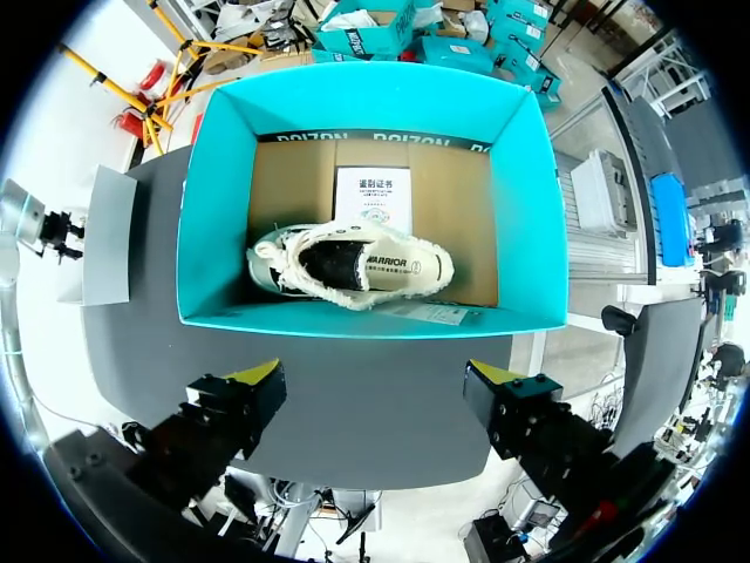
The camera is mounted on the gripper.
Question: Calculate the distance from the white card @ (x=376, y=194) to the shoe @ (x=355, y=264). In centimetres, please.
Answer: 14.0

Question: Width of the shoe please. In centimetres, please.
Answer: 8.9

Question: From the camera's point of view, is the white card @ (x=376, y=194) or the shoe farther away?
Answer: white card

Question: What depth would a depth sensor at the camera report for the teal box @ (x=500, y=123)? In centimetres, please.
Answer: 27.4

